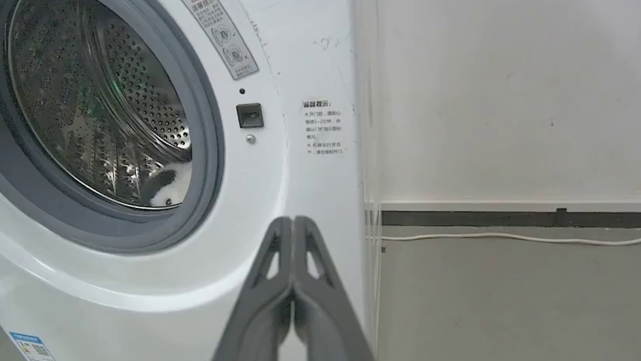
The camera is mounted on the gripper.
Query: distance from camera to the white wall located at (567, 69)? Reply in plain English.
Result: Judging by eye, the white wall located at (567, 69) is 32.3 inches from the camera.
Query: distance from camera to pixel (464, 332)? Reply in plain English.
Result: Judging by eye, pixel (464, 332) is 27.2 inches from the camera.
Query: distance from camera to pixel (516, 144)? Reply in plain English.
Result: Judging by eye, pixel (516, 144) is 35.1 inches from the camera.
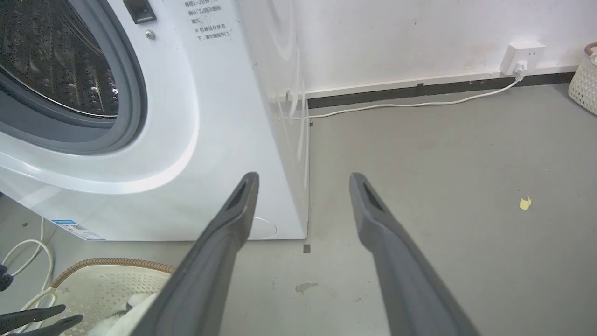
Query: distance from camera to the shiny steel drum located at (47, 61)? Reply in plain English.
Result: Judging by eye, the shiny steel drum located at (47, 61) is 14.5 inches from the camera.
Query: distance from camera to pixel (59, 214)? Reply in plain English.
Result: Judging by eye, pixel (59, 214) is 20.1 inches from the camera.
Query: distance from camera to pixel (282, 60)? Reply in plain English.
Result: Judging by eye, pixel (282, 60) is 15.8 inches from the camera.
